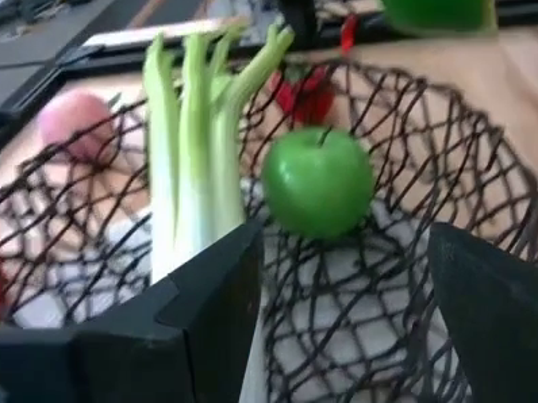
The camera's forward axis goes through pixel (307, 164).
Q1. Hey, could you tell me where the green apple sits relative to the gripper camera? Give me x, y, z in inches, with the axes defined as x right, y down, z forward.
A1. 0.3, 0.2, 11.3

